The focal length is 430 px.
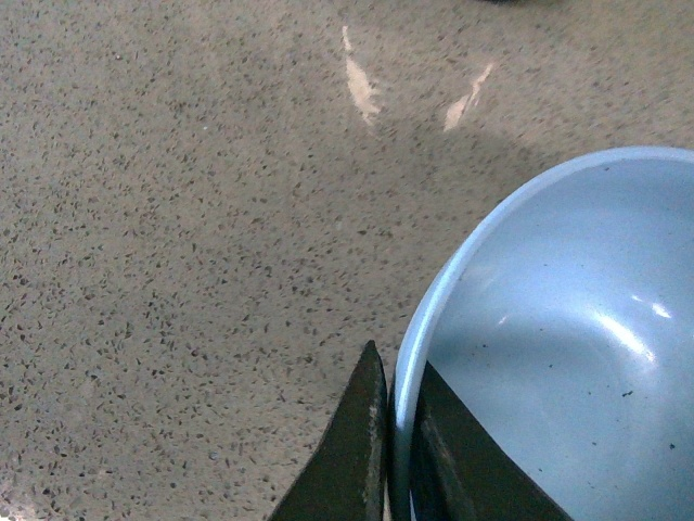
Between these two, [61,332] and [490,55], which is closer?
[61,332]

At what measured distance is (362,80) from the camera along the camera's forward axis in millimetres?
211

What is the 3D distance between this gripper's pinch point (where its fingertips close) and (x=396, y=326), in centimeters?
7.1

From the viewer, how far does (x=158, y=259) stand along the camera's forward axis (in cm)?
18.0

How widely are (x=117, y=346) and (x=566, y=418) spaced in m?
0.162

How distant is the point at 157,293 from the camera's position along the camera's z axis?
17.5cm

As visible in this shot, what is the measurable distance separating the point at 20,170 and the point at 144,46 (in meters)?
0.085

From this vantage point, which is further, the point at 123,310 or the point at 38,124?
the point at 38,124

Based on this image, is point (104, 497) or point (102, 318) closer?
point (104, 497)

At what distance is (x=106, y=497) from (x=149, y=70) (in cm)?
18.9

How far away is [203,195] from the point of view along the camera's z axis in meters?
0.190

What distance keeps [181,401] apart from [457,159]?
154 millimetres

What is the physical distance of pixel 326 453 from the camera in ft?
0.218

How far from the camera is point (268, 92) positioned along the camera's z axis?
207 millimetres

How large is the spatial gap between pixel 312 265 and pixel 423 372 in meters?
0.099

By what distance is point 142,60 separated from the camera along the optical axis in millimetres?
213

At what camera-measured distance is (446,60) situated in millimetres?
216

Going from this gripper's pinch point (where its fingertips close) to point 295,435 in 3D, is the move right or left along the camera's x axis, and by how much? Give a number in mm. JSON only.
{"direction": "left", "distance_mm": 28}

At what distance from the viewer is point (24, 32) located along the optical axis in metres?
0.219

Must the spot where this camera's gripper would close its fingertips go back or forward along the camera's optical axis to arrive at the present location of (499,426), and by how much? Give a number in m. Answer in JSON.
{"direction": "forward", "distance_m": 0.026}

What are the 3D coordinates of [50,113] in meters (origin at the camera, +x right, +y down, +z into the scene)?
(-0.140, -0.073, 0.203)

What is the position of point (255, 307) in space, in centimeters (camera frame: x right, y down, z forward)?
(-3.7, 1.6, 17.4)

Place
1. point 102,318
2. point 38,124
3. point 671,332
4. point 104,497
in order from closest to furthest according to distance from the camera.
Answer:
point 671,332 < point 104,497 < point 102,318 < point 38,124

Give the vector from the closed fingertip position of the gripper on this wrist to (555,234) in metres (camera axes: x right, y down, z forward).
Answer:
(0.050, -0.030, 0.020)

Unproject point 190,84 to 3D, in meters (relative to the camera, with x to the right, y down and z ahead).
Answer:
(-0.076, -0.089, 0.209)

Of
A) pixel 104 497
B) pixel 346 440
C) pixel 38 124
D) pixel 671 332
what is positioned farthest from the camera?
pixel 38 124

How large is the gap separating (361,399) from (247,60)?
0.633 feet
